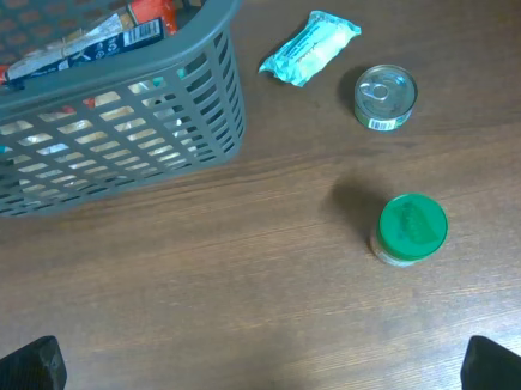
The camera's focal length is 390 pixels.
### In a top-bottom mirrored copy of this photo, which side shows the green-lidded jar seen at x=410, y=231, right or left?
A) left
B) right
B

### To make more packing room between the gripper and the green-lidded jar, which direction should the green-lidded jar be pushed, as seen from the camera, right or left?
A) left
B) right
B

